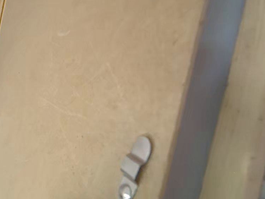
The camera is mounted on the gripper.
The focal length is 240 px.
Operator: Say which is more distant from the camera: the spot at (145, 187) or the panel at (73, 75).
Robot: The panel at (73, 75)
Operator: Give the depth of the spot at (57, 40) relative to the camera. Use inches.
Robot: 5.7 inches
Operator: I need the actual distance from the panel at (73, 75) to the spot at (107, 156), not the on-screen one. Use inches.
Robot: 1.9 inches
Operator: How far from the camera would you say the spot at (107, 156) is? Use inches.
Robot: 3.6 inches
